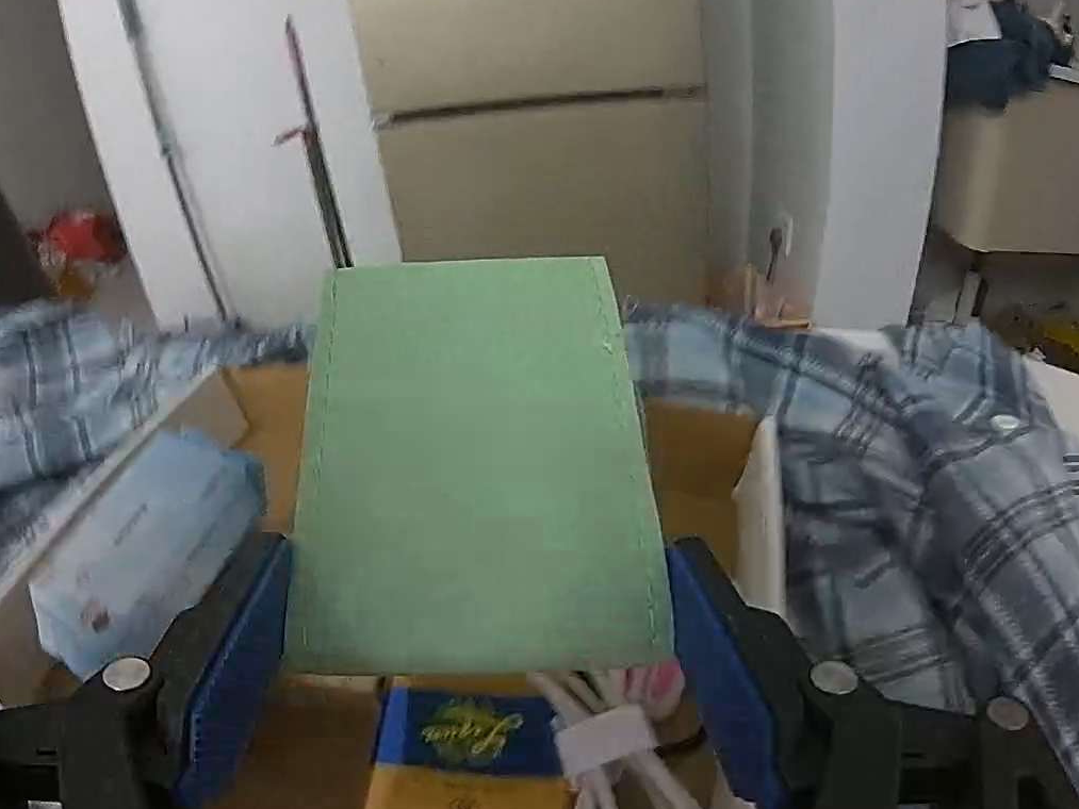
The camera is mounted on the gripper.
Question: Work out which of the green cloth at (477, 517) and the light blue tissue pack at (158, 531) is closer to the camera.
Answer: Closer: the green cloth

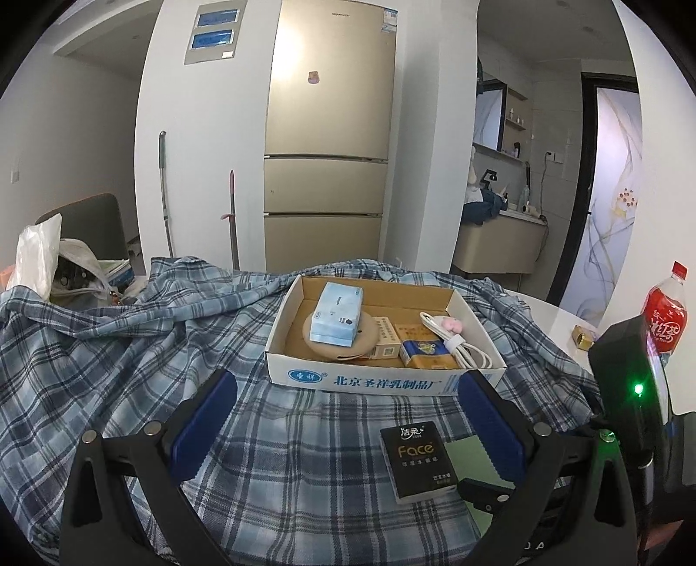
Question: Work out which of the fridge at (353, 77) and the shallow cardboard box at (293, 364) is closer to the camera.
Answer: Closer: the shallow cardboard box

